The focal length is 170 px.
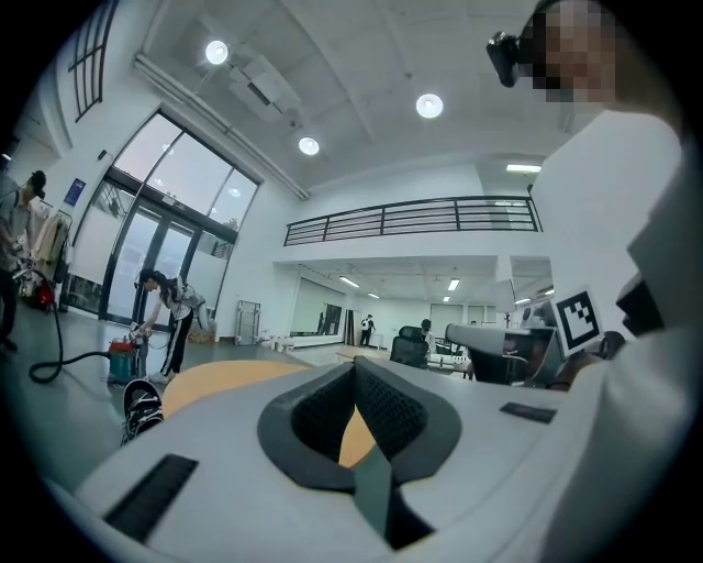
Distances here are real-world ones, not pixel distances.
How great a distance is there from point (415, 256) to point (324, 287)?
4600 millimetres

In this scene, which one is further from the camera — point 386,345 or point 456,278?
point 386,345

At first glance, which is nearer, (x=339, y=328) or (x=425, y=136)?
(x=425, y=136)

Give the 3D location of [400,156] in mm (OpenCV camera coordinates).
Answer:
(1153, -2958, 3433)

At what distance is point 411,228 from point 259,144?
14.628 feet

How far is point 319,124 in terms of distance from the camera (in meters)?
3.34

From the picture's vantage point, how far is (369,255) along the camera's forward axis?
304.1cm

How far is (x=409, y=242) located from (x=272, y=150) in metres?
4.49

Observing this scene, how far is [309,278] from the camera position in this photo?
18.746ft

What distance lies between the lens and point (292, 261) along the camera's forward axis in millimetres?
4022

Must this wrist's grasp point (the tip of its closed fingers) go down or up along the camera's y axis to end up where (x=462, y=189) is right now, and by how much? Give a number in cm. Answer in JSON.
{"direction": "up", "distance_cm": 184.0}

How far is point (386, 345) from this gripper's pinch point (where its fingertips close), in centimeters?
716.5

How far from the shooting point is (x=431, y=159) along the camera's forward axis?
3.11m

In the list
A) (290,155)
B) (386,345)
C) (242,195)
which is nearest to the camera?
(242,195)

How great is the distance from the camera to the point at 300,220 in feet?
15.10

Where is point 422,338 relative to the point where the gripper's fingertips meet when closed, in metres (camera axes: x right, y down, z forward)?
(0.775, 0.625, 1.624)

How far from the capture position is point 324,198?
4.44 metres

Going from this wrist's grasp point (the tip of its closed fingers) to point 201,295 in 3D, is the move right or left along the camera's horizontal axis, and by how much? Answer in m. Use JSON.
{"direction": "left", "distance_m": 3.370}

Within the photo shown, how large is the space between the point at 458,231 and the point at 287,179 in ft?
14.70

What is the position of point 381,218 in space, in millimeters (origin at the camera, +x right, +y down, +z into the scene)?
(597, -1245, 3309)

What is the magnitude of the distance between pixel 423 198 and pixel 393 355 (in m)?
3.02

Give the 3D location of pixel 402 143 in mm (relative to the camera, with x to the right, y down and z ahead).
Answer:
(1267, -3444, 3465)

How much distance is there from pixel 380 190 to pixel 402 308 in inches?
188.33

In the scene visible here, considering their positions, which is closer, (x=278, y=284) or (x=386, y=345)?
(x=278, y=284)

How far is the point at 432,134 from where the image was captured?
313.1cm

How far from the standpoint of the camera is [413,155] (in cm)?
326.7

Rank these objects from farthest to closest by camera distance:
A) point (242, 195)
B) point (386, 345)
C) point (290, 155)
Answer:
1. point (386, 345)
2. point (290, 155)
3. point (242, 195)
